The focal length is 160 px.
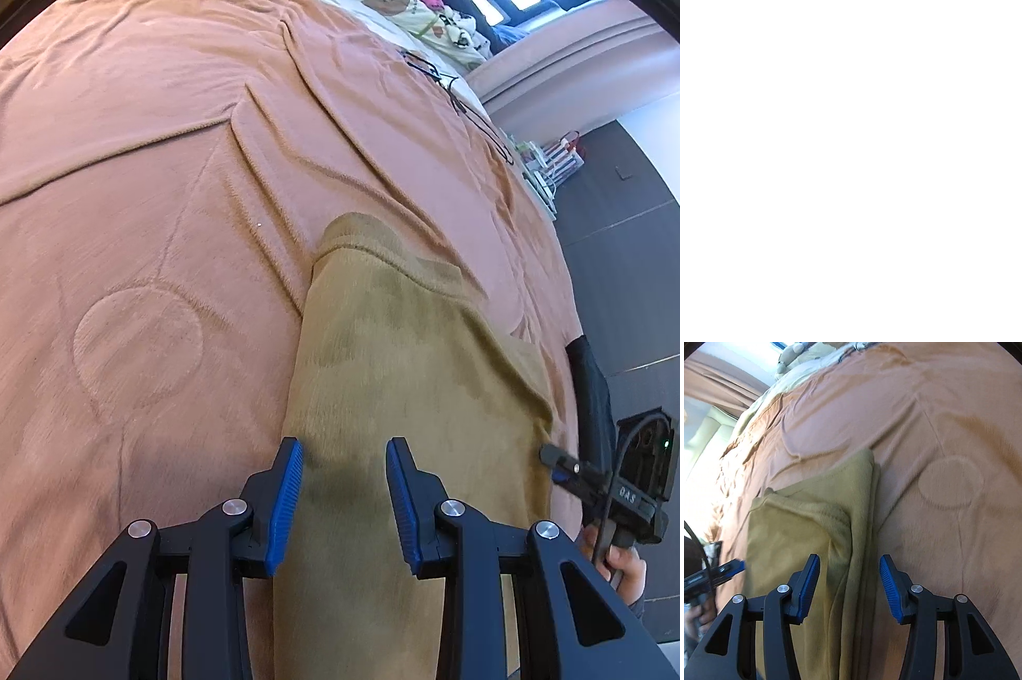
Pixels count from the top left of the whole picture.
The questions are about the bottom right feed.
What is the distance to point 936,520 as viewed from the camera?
0.421 ft

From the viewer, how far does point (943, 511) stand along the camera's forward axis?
0.417 feet

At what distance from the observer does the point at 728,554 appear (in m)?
0.410

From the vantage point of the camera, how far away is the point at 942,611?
2.60 inches

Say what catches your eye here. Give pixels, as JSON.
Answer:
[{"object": "orange blanket", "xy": [955, 445]}]

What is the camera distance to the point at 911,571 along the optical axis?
4.94 inches
